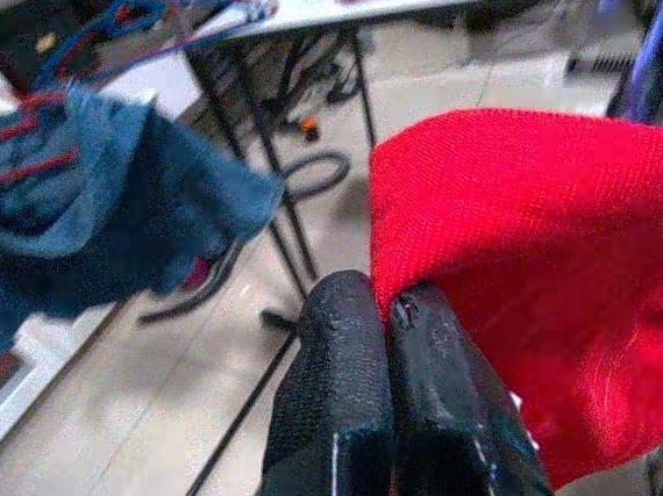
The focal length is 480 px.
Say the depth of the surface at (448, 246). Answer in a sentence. The surface at (448, 246) sits 8.3 centimeters from the camera.
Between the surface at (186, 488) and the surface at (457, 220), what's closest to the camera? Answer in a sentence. Of the two, the surface at (186, 488) and the surface at (457, 220), the one nearest the camera is the surface at (457, 220).
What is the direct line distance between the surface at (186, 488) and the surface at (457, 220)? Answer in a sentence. Measured point to point, the surface at (186, 488) and the surface at (457, 220) are 106.1 centimeters apart.
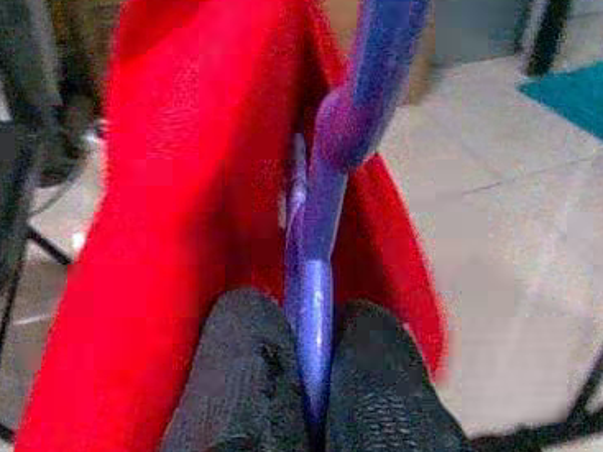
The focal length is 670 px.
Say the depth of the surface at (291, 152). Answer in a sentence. The surface at (291, 152) sits 12.5 centimeters from the camera.
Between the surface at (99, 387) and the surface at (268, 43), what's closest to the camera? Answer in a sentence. Of the two, the surface at (99, 387) and the surface at (268, 43), the one nearest the camera is the surface at (99, 387).
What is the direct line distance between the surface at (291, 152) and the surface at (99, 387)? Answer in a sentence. Measured point to point, the surface at (291, 152) and the surface at (99, 387) are 6.0 centimeters apart.
